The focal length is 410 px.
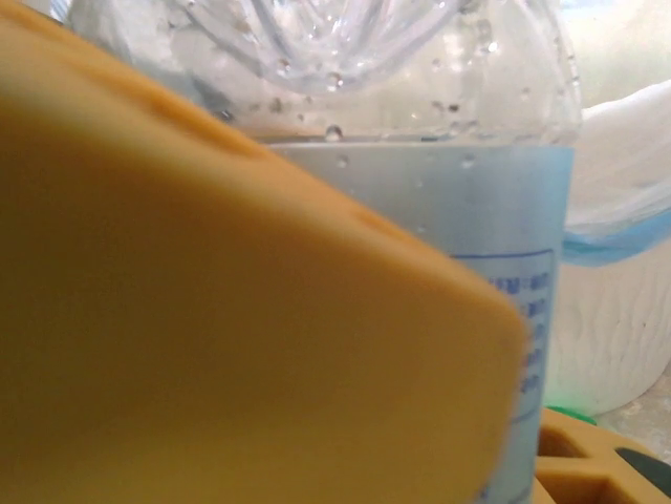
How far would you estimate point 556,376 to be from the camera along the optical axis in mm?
291

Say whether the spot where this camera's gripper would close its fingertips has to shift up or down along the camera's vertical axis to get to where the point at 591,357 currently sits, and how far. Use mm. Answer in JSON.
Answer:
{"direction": "down", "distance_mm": 36}

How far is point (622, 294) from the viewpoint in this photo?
215mm

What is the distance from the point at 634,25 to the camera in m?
0.300

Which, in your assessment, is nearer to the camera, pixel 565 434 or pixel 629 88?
pixel 565 434

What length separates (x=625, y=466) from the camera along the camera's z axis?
56 millimetres

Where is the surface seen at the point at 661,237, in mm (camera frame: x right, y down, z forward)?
(150, -5, 187)

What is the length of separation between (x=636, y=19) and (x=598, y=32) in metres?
0.027

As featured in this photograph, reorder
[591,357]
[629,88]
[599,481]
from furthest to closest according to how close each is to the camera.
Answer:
1. [629,88]
2. [591,357]
3. [599,481]

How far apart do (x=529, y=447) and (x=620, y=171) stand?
0.489 feet

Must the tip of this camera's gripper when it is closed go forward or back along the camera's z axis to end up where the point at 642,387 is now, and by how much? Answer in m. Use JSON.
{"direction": "forward", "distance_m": 0.236}

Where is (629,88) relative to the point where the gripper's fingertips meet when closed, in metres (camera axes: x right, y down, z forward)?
(0.235, -0.161, 0.231)

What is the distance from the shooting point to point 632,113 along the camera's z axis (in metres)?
0.147

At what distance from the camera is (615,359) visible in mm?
270

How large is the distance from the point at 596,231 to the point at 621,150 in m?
0.038

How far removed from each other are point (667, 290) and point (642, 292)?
0.027 m

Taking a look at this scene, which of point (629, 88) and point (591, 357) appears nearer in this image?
point (591, 357)

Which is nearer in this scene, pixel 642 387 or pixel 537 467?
pixel 537 467

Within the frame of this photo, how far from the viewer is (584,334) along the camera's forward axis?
0.802 feet

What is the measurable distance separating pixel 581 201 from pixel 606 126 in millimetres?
31

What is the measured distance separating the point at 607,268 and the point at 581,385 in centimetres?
13.9

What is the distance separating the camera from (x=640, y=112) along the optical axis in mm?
147

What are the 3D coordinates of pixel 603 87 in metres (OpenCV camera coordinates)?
(0.225, -0.134, 0.340)

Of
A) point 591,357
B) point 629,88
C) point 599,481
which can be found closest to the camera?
point 599,481

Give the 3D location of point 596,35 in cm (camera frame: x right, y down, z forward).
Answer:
(20.7, -16.9, 32.3)

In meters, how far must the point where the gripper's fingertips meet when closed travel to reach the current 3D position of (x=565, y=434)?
0.047

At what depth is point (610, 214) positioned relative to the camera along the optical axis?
0.172 metres
